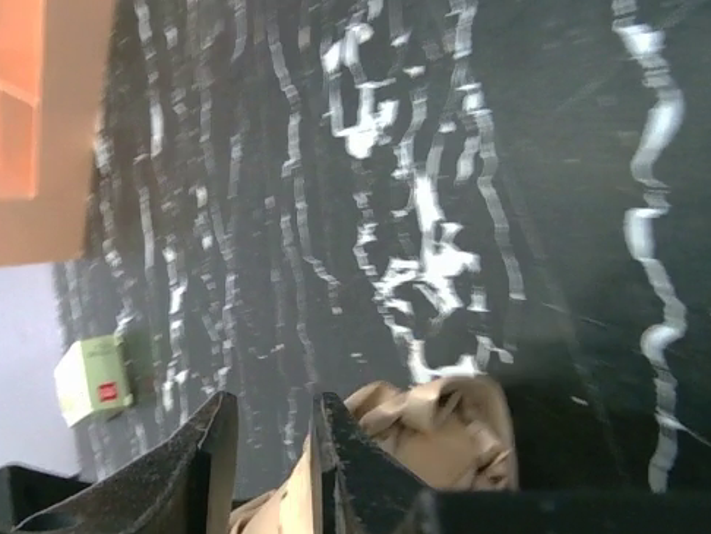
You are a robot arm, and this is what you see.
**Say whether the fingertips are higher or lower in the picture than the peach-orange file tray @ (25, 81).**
Lower.

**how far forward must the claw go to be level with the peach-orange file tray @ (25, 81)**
324 mm.

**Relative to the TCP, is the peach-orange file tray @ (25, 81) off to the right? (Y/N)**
N.

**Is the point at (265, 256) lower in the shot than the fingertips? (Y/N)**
N.

